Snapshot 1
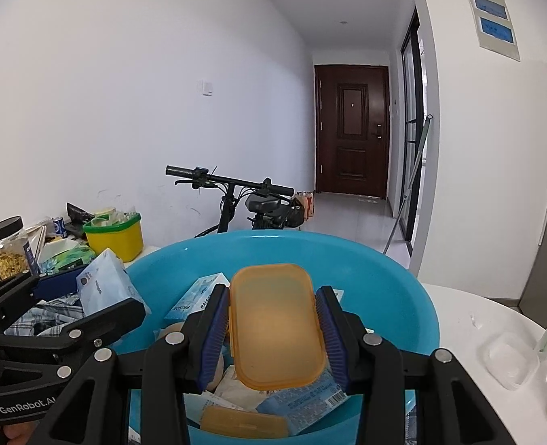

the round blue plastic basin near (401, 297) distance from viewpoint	233 mm
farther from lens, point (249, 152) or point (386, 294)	Point (249, 152)
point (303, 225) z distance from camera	2851 mm
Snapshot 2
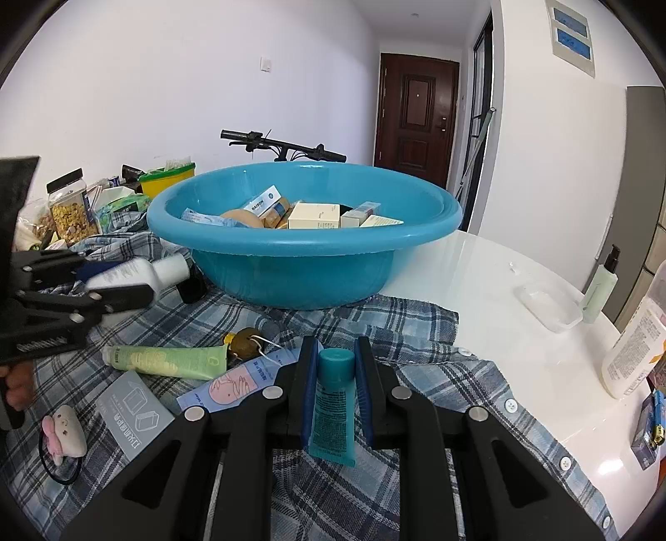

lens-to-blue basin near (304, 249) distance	135 mm
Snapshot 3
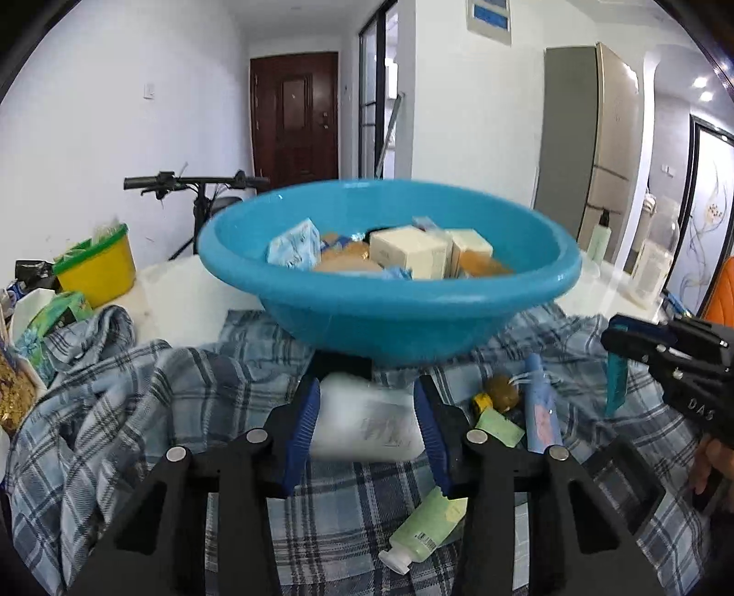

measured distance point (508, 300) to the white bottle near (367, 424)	88 mm
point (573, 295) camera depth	314 mm
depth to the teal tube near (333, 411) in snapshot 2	106 mm
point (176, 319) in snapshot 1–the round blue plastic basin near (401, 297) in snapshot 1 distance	260 mm
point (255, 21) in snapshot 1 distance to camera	1512 mm
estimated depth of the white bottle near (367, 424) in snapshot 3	128 mm
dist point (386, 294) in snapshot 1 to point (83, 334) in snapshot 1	286 mm
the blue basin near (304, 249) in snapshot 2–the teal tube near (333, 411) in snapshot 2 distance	83 mm
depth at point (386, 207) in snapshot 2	348 mm
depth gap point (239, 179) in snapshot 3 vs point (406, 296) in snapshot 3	619 mm
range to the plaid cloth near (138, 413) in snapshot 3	114 mm
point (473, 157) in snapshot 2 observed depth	2100 mm
